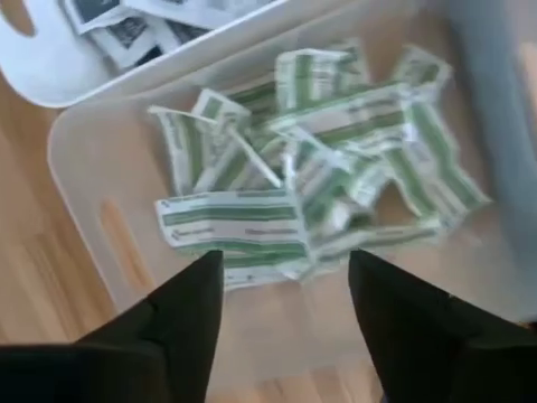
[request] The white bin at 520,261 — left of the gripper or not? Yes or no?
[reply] No.
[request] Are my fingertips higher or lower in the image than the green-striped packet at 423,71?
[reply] Lower.
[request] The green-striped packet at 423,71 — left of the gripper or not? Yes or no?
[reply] No.
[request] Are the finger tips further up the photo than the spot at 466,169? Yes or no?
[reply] No.
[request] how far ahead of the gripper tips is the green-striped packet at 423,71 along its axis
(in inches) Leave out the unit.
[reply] 3.7
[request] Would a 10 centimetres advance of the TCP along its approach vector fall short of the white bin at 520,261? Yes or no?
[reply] No.
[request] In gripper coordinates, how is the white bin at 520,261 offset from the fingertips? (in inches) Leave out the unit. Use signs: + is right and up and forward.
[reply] 4.9, -1.5, 2.6
